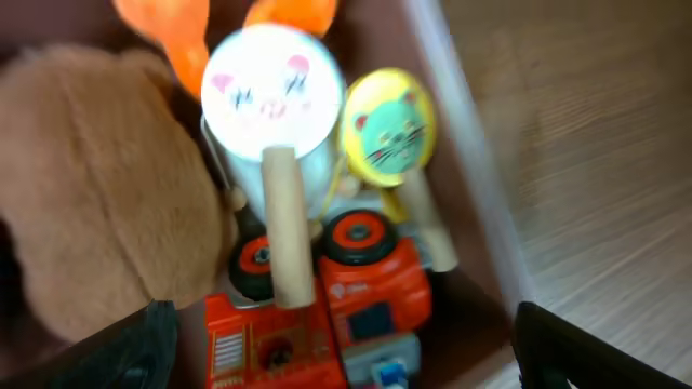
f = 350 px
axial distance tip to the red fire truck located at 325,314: 2.8 cm.
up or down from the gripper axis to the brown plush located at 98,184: Up.
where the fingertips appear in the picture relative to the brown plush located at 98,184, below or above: Below.
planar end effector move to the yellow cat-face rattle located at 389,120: Right: 1.9 cm and up: 3.5 cm.
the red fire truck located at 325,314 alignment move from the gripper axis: Left: 0.7 cm and down: 2.6 cm.
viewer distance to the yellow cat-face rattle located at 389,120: 14.8 cm.
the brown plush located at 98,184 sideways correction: Left: 7.2 cm.
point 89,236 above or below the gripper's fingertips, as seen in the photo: Above.
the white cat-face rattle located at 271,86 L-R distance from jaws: Left: 2.6 cm.
